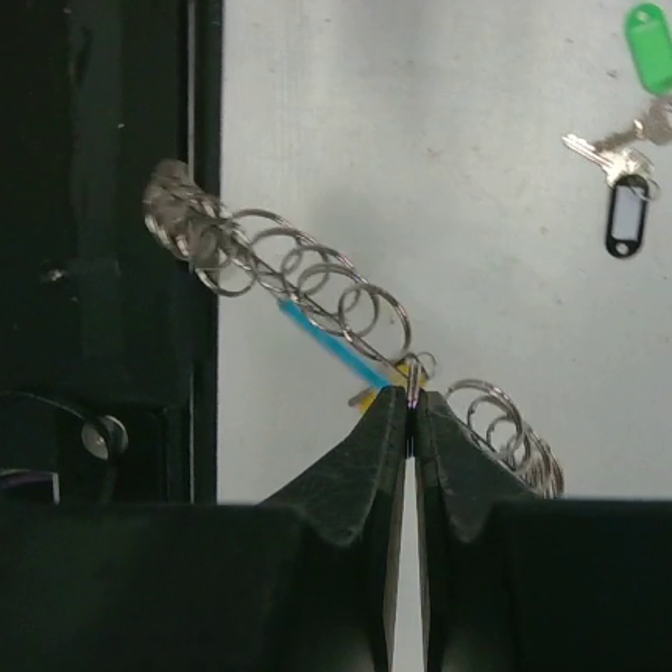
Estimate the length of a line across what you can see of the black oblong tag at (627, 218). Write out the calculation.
Real size ≈ 4.8 cm
Edge pixels: (622, 258), (633, 175)
Size in pixels = √((633 - 622)² + (258 - 175)²) = 84 px
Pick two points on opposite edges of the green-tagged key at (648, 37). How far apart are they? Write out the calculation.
Real size ≈ 4.9 cm
Edge pixels: (638, 5), (667, 92)
Size in pixels = √((667 - 638)² + (92 - 5)²) = 92 px
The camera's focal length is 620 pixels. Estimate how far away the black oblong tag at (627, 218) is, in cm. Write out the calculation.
Distance from the camera = focal length · real size / size in pixels = 620 · 4.8 / 84 = 35.4 cm
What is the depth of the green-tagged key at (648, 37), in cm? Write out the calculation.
Distance from the camera = focal length · real size / size in pixels = 620 · 4.9 / 92 = 33.0 cm
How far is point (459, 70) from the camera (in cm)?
34.4
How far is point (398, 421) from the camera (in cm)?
12.3
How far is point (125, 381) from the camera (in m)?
0.391
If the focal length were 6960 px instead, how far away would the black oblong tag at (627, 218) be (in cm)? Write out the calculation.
Distance from the camera = focal length · real size / size in pixels = 6960 · 4.8 / 84 = 397.7 cm
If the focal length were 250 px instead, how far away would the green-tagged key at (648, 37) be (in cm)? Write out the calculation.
Distance from the camera = focal length · real size / size in pixels = 250 · 4.9 / 92 = 13.3 cm
